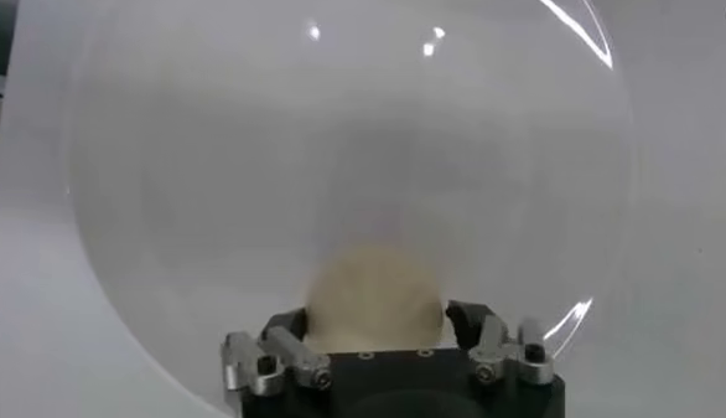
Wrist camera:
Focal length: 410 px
**Straight-line distance, the plate near (333,111) to pixel (620,390)?**
26 cm

**What is the depth value of the plate near (333,111)?**
24 cm

**I want to know how far pixel (373,365) is from the camera.**
15 cm

**Tell me how far into the scene pixel (525,166) sits, measured from the camera.**
26 cm

**distance from camera to pixel (634,10)?**
28 cm

**Which of pixel (620,390) or pixel (228,256) is the shorter distance from the camera?**
pixel (228,256)

**Work out how far pixel (491,72) is from the camera's viewpoint.**
26 cm

**Distance of pixel (149,269) from the lens?**
22 cm

